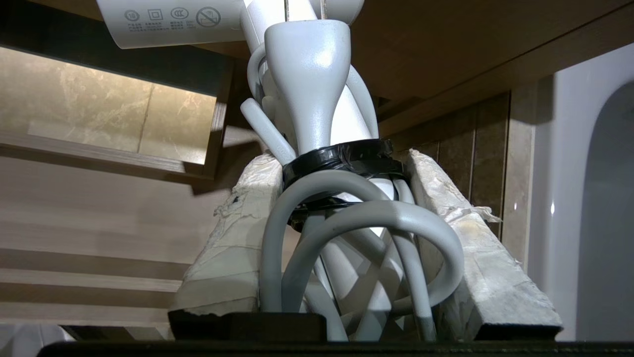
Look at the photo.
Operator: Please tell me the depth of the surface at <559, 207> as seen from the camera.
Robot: The camera is 43.2 centimeters from the surface at <559, 207>.
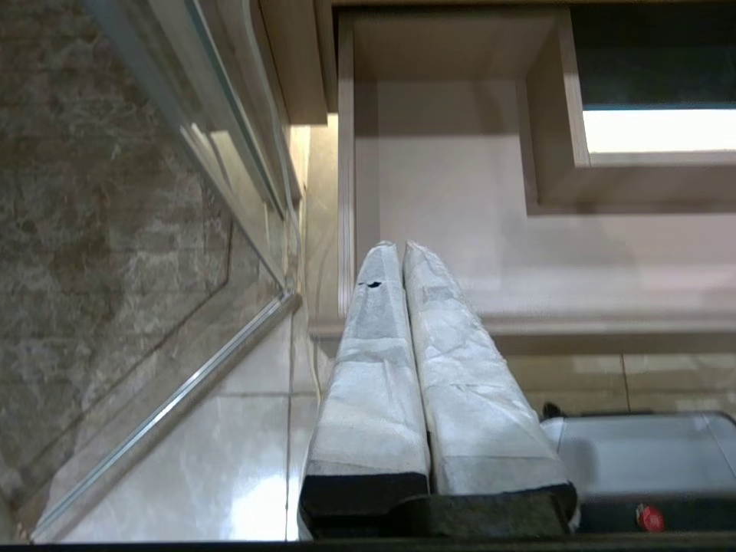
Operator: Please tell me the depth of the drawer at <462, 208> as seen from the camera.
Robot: The camera is 66.7 centimeters from the drawer at <462, 208>.
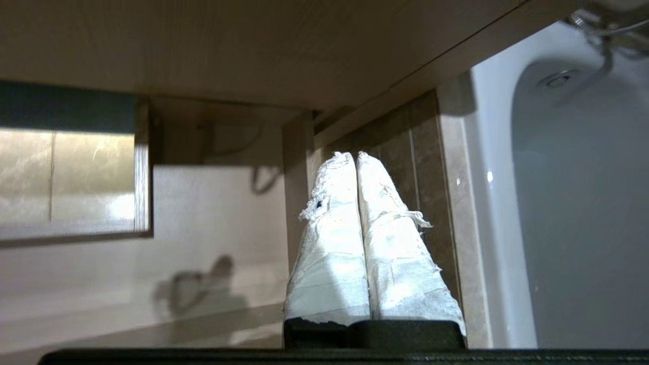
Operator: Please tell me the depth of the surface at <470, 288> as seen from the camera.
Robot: The camera is 45.4 centimeters from the surface at <470, 288>.
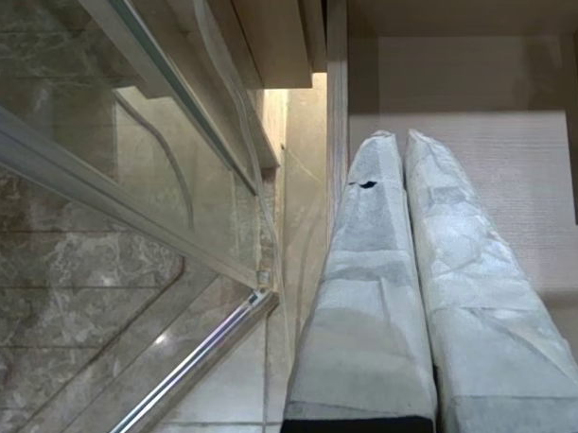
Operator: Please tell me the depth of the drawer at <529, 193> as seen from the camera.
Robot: The camera is 60.5 centimeters from the drawer at <529, 193>.
